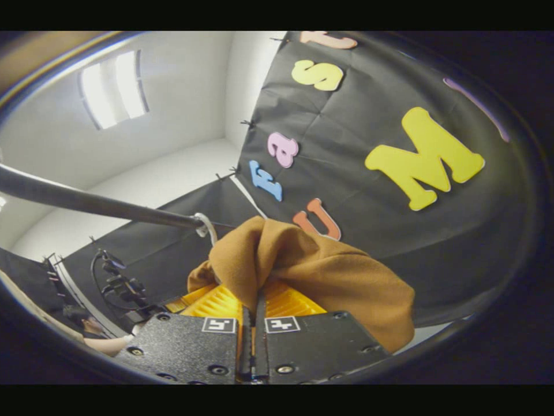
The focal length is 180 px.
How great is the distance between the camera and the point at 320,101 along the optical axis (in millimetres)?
505

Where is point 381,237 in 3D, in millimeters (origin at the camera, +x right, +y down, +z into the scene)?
(467, 132, 647)

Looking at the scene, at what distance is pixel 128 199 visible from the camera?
143.1 cm

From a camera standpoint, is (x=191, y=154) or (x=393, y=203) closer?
(x=393, y=203)

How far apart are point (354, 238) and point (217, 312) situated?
2.679 ft

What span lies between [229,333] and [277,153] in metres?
0.891

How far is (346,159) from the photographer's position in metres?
0.606

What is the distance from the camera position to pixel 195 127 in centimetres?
168.7

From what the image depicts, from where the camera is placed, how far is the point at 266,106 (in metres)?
0.719

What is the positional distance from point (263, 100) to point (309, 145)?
1.195 ft

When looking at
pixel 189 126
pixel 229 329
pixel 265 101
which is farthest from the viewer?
pixel 189 126

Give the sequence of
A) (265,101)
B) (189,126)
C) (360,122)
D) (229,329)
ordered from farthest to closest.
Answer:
(189,126) > (265,101) > (360,122) > (229,329)

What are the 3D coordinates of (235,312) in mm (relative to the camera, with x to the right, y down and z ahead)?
(-21, 66, 79)

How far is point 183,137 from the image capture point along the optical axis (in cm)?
173.3

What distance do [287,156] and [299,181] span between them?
6.00 inches

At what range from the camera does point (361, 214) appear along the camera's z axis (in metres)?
0.679

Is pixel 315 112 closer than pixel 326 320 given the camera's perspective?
No

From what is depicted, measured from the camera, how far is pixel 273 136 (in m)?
0.817

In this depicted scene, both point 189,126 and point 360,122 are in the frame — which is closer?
point 360,122

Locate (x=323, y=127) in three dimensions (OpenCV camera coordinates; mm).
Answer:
(193, -353, 587)

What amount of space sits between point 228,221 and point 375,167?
0.953 meters

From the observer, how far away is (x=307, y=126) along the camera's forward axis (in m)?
0.640

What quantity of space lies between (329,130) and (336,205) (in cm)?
37.3
